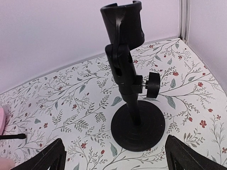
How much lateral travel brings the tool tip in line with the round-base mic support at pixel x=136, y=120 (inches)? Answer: right by 1.6
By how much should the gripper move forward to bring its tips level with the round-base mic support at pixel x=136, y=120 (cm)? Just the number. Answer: 9.6
